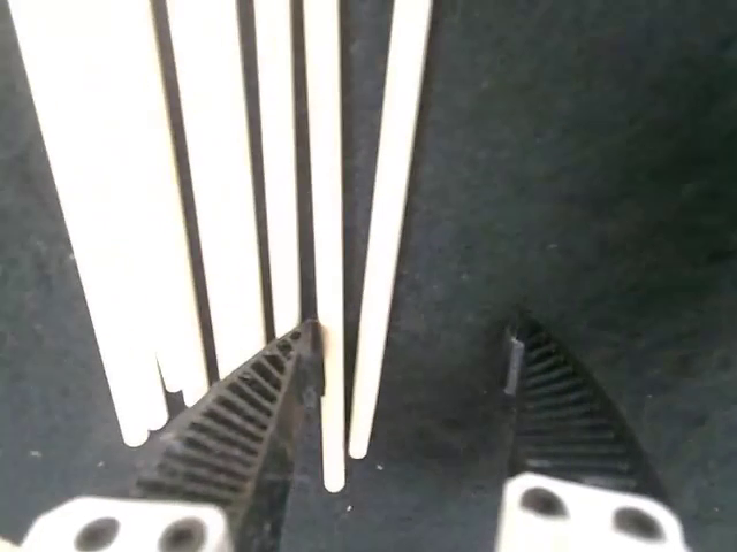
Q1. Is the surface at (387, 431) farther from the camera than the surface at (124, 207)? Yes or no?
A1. Yes

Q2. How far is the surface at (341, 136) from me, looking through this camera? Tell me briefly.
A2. 0.107 m from the camera.

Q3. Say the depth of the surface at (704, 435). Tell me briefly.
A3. Depth: 0.144 m.

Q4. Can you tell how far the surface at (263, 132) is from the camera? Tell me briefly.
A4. Roughly 0.106 m from the viewpoint.

